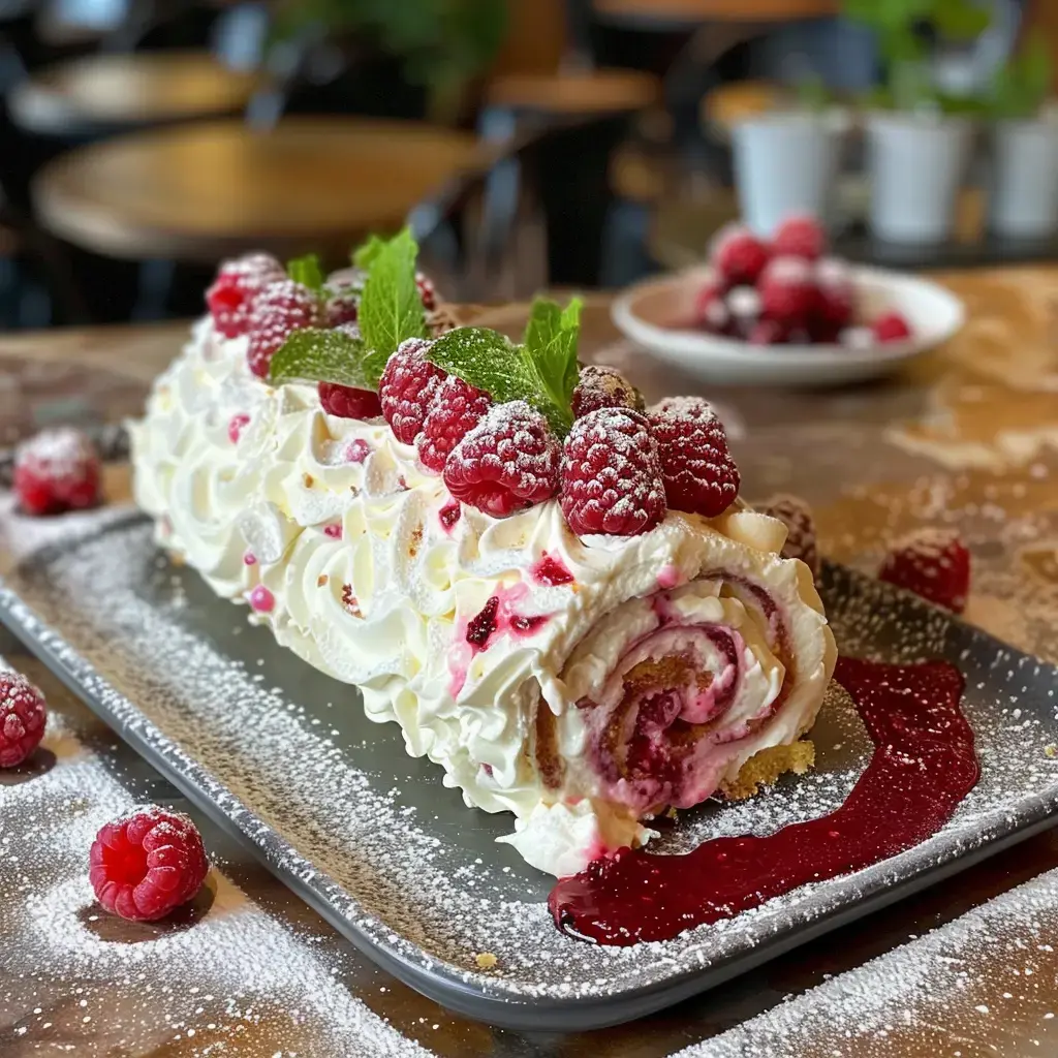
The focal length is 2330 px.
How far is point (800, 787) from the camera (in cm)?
62.4
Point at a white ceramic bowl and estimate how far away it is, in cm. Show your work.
Pixel: (786, 363)
Edge pixels: (624, 335), (961, 324)
Size in pixels = √((961 − 624)² + (335 − 324)²) = 337 px
Physical size ≈ 13.2 cm
Distance from the camera = focal length × physical size / size in pixels = 2330 × 13.2 / 337 = 91.3 cm
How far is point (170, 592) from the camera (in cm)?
74.4
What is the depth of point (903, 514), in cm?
79.7
